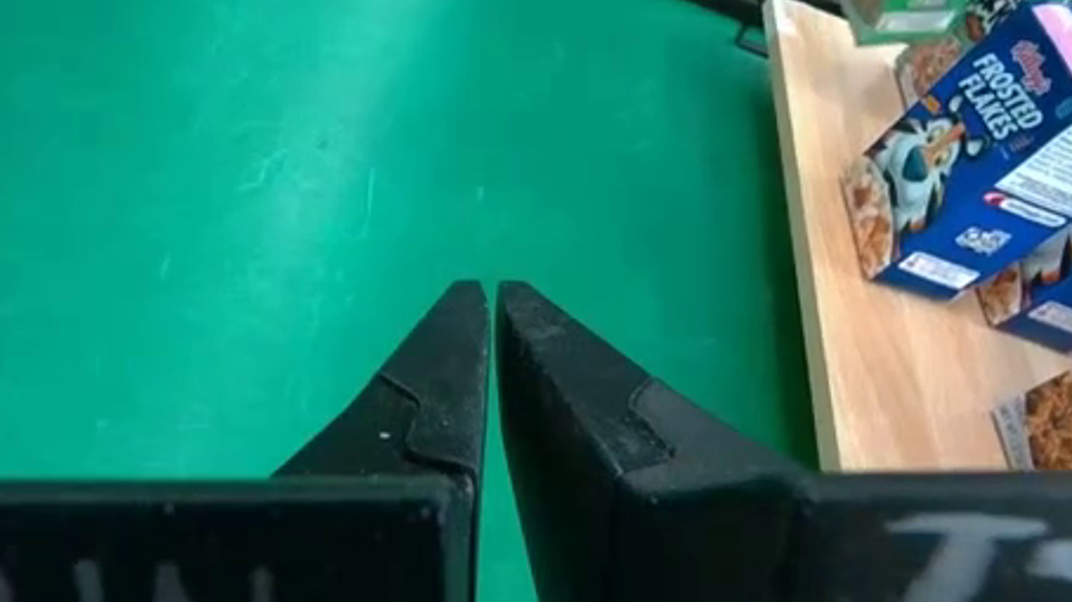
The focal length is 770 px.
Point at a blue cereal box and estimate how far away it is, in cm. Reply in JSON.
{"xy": [1033, 133], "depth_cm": 29.5}
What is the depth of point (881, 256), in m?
0.357
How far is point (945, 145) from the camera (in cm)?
33.9
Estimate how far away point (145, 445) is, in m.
0.271
